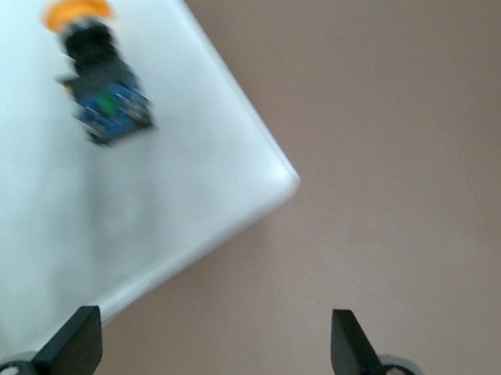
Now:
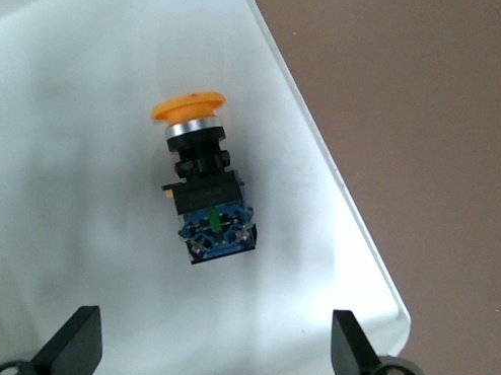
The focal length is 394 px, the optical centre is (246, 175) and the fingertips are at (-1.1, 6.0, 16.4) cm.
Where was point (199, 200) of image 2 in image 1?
[89, 86]
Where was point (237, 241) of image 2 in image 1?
[131, 120]
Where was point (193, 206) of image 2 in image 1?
[85, 92]
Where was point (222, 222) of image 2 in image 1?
[114, 105]
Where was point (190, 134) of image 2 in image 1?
[79, 33]
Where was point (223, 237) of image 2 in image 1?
[118, 118]
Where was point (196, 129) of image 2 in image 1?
[84, 28]
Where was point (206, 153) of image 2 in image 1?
[93, 47]
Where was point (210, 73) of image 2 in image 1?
out of view
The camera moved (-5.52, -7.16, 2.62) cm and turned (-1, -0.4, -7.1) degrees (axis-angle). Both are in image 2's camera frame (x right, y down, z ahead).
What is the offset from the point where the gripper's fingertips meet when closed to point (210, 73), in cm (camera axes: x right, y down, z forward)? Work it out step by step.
In image 1: out of view, so can't triangulate
Depth by eye ≈ 22.9 cm
Right of the camera = (x - centre x) · depth / focal length = (210 - 246) · 22.9 / 394 = -2.1 cm
Down from the camera = (y - centre y) · depth / focal length = (73 - 175) · 22.9 / 394 = -5.9 cm
Offset = (right, down, depth) - fingertips = (-2.1, -5.9, 22.9) - (-1.1, 6.0, 16.4) = (-1.0, -11.9, 6.5) cm
Between the fingers? no
